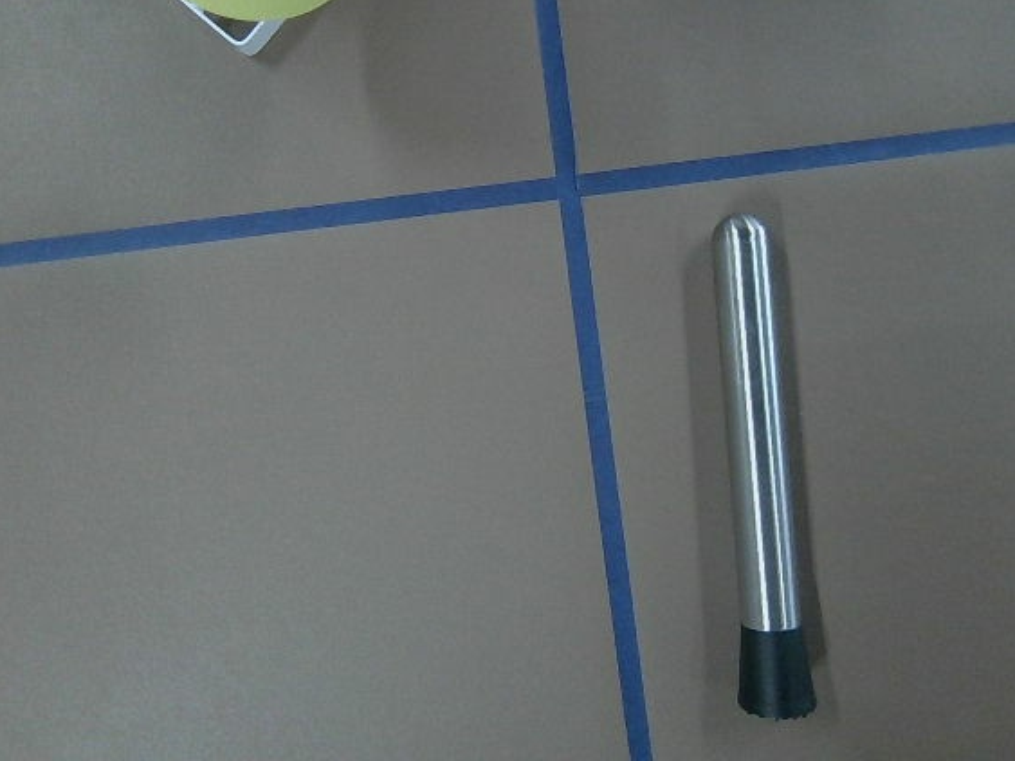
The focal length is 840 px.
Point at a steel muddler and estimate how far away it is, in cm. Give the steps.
Pixel: (761, 473)
Endpoints: (750, 216), (778, 718)
Span in the image = sqrt((778 - 750)**2 + (718 - 216)**2) = 503 px
True span ~ 21.4 cm
Distance from the camera = focal length * true span / span in the image = 840 * 21.4 / 503 = 35.7 cm
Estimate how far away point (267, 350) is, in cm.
36.1
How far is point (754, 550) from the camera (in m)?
0.36
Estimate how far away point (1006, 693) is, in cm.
37.3
